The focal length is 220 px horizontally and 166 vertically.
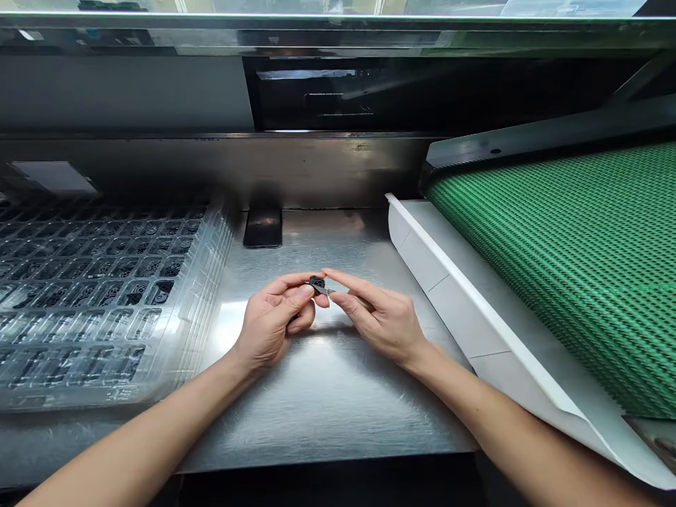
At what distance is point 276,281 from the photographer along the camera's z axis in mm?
257

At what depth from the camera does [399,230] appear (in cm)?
44.5

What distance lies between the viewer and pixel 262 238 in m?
0.455

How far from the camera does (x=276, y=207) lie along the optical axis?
21.23 inches

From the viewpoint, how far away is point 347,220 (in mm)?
544

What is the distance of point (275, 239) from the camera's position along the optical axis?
0.462 meters

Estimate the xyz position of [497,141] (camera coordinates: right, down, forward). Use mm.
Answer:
(265, -250, 410)

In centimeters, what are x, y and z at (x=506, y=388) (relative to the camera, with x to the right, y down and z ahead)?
(18.0, 19.5, 27.4)

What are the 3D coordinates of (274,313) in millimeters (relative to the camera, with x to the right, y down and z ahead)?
(-66, 82, 223)

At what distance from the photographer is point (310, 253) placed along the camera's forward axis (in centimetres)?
44.1

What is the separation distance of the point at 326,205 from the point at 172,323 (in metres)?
0.452

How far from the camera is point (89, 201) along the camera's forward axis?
0.362 metres

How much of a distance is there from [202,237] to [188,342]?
212mm

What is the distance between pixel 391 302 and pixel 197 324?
9.92 inches

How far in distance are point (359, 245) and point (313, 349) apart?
0.907ft

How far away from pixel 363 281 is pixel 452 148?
366 mm

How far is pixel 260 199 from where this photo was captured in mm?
533
